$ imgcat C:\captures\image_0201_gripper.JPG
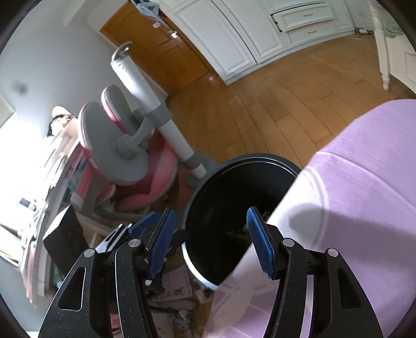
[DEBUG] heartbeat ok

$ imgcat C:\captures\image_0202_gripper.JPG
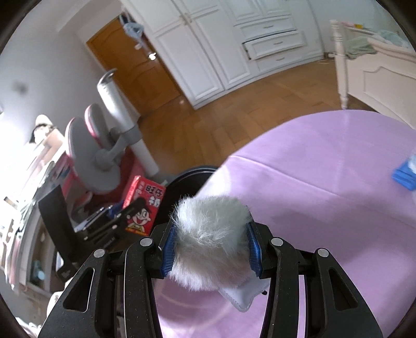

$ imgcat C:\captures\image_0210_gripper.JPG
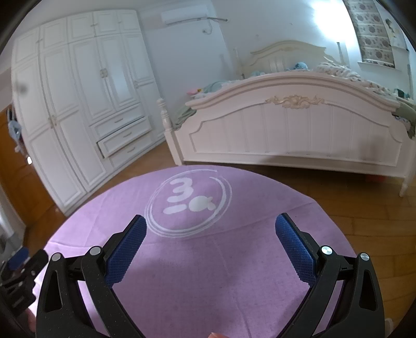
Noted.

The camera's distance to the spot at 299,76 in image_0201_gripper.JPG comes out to 0.98 metres.
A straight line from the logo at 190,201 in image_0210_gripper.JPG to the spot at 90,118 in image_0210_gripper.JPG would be 2.03 metres long.
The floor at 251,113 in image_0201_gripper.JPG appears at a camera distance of 1.10 metres.
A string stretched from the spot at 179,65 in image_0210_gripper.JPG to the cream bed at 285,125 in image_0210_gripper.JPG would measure 2.35 metres.
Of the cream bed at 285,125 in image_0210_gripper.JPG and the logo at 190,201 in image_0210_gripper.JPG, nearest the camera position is the logo.
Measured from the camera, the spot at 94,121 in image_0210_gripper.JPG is 1.54 metres away.
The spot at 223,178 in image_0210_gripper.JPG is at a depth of 0.27 metres.
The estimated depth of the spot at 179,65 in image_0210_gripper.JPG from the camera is 2.27 metres.
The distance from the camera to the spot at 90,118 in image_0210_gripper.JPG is 1.50 metres.
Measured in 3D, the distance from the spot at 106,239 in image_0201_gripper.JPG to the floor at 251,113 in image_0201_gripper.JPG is 1.16 metres.
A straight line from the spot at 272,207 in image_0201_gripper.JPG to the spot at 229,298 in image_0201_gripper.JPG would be 0.37 metres long.
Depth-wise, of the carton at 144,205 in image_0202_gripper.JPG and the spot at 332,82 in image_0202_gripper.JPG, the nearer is the carton at 144,205 in image_0202_gripper.JPG.
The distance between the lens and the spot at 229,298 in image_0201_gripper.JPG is 0.11 metres.
